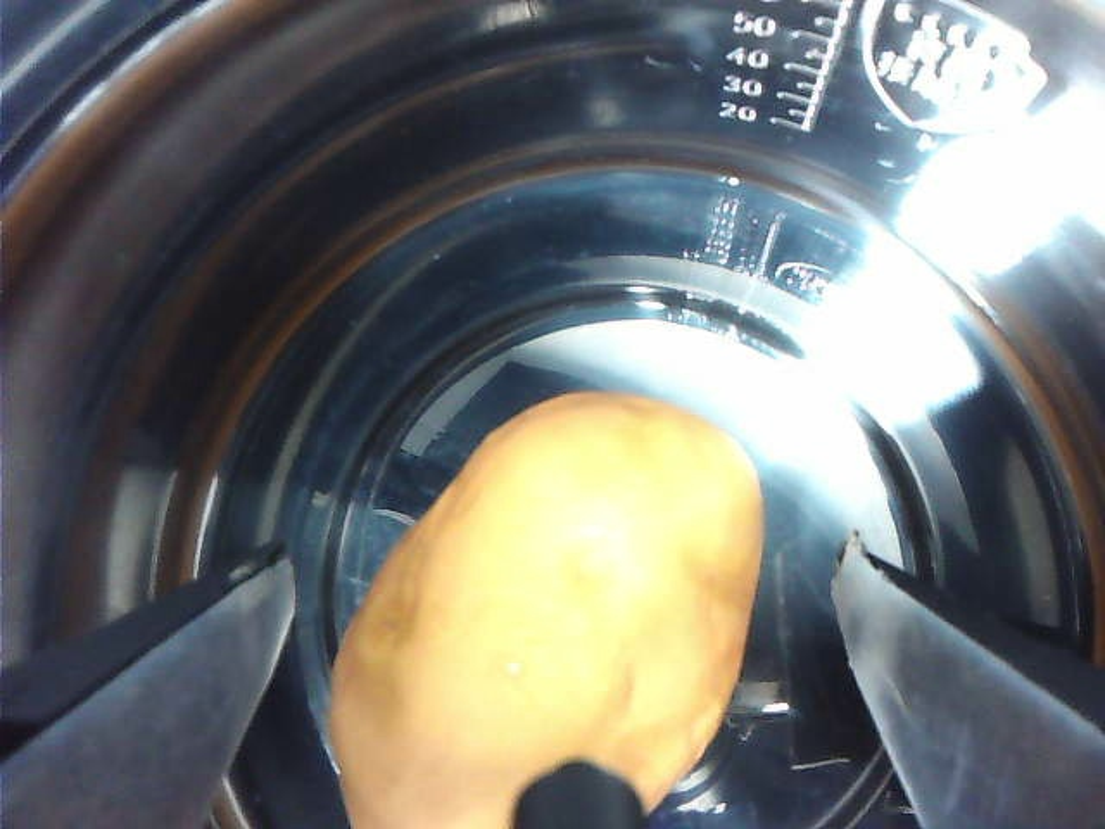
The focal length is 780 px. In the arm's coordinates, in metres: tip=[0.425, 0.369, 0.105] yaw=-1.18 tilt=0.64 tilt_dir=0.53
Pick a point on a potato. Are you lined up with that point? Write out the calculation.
Potato: at (553, 605)
Going straight down, the gripper lands at: (565, 562)
Offset right in the picture: about 0.001 m
Offset up in the picture: about -0.008 m
Picture right, in the arm's axes = (cos(yaw), sin(yaw)) = (cos(-1.18), sin(-1.18)) = (0.381, -0.925)
Picture up, in the arm's axes = (-sin(yaw), cos(yaw)) = (0.925, 0.381)
Move = offset right * picture right + offset up * picture up = 0.001 * (0.381, -0.925) + (-0.008) * (0.925, 0.381) = (-0.007, -0.004) m
New position = tip + move = (0.425, 0.369) + (-0.007, -0.004) = (0.418, 0.365) m
Distance to move = sqrt((-0.007)^2 + (-0.004)^2) = 0.008 m
Lined up (within 0.02 m)? 0.008 < 0.02, so yes
